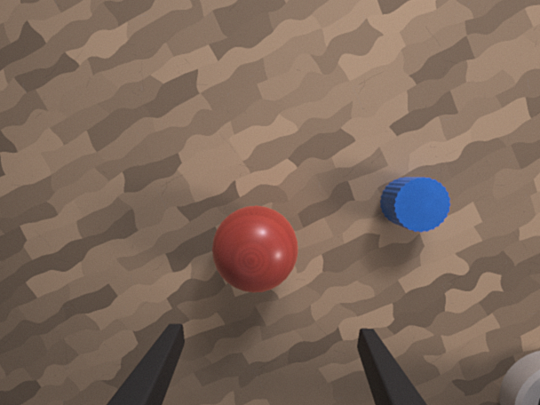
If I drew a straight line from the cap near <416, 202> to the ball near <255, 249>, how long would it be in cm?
13.3
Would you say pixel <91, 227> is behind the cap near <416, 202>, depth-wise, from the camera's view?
Yes
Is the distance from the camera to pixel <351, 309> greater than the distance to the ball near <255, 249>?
Yes
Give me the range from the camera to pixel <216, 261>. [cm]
20.6
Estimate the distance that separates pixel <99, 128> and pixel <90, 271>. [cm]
13.5
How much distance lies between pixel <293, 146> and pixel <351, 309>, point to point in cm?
16.2
